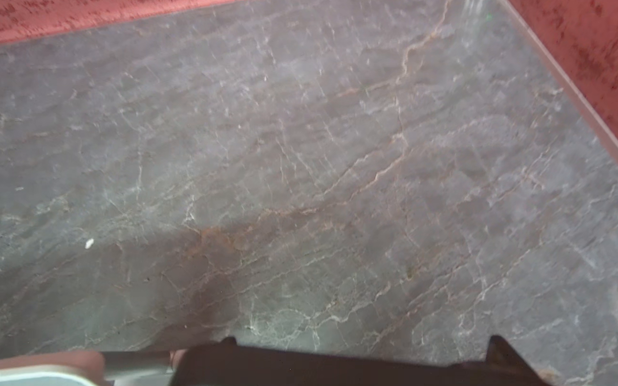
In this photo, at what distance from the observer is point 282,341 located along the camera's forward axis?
233 mm

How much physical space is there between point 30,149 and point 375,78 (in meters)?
0.34

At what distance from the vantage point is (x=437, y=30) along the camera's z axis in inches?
13.59

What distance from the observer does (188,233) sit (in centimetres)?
28.2

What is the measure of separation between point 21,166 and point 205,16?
239mm

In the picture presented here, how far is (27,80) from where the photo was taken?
0.40 metres

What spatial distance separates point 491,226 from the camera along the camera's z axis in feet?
0.79

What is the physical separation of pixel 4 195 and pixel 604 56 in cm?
59.5

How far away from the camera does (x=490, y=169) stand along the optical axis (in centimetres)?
26.0

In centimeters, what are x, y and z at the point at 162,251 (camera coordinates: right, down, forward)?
(-11.2, 4.2, 27.9)

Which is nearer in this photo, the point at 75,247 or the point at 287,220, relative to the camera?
the point at 287,220

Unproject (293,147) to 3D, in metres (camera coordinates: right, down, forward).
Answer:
(-0.013, -0.040, 0.303)

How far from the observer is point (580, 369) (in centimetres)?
19.0

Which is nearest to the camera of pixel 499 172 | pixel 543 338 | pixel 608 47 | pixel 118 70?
pixel 543 338

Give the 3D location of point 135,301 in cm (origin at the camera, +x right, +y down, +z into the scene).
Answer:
(-12.5, 7.3, 26.5)

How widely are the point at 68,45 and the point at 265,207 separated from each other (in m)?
0.34

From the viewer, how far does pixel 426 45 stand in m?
0.34

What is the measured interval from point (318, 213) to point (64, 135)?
268 mm

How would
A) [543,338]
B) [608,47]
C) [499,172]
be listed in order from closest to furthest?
[543,338], [499,172], [608,47]

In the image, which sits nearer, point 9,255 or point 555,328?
point 555,328

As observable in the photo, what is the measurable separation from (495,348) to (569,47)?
0.41 meters

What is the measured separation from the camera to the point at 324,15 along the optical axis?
0.38 metres

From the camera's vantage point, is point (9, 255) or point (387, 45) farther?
point (387, 45)
